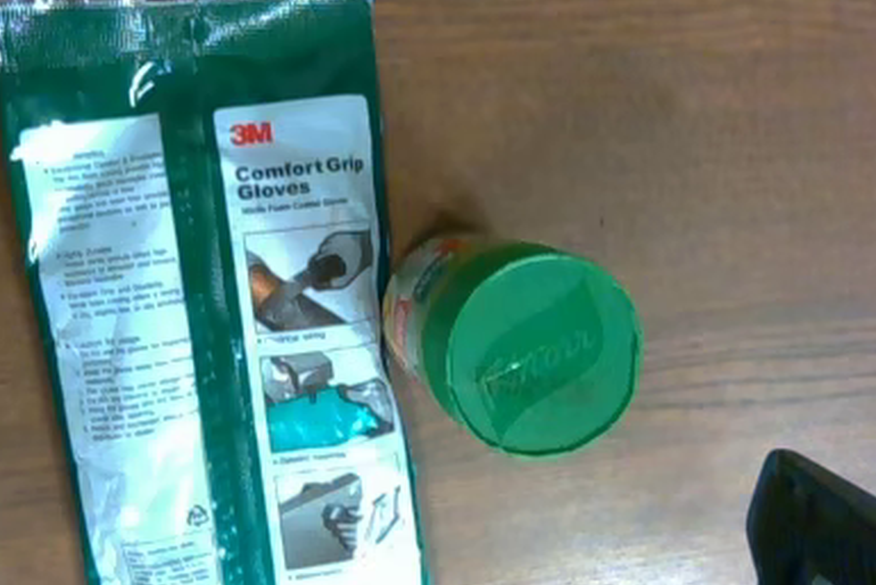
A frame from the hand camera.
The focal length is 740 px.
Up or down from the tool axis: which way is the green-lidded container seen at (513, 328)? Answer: Down.
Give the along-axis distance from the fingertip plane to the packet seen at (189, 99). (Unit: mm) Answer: 198 millimeters.
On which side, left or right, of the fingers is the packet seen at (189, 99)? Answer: Left.
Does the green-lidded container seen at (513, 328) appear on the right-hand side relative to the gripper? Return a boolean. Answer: True
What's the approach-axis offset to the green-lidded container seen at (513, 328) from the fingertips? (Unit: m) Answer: 0.121 meters.
